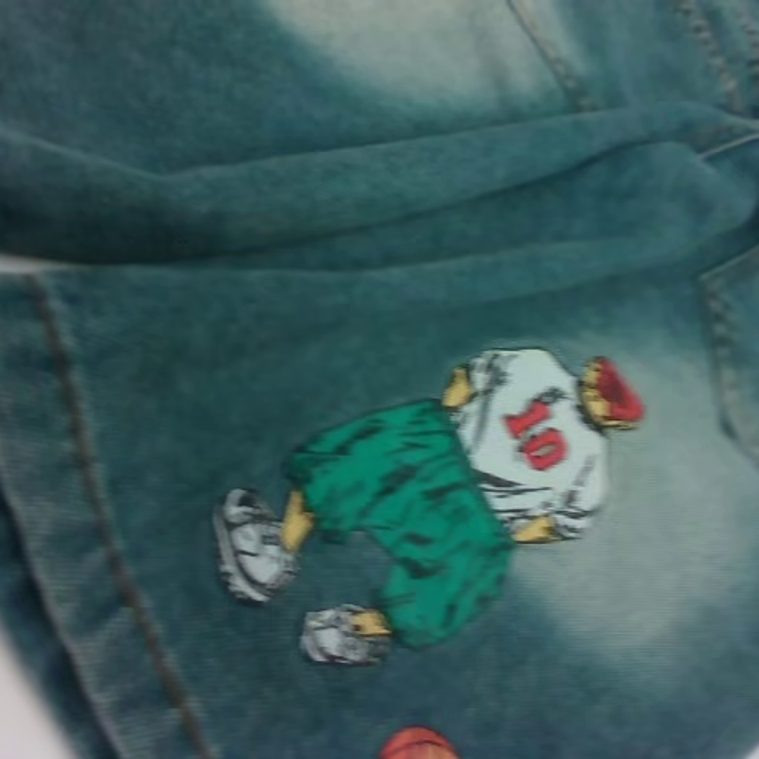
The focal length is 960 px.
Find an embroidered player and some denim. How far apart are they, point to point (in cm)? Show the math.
Embroidered player: pixel (489, 470), depth ≈ 26.5 cm
Denim: pixel (385, 193), depth ≈ 25.6 cm
Gap in the image plane ≈ 8.0 cm
Depth gap = 26.5 − 25.6 = 0.9 cm
Distance = √(gap in the image plane² + depth gap²) = √(8.0² + 0.9²) = 8.1 cm
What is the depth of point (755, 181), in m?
0.365
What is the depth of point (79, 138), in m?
0.231
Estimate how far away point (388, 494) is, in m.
0.241
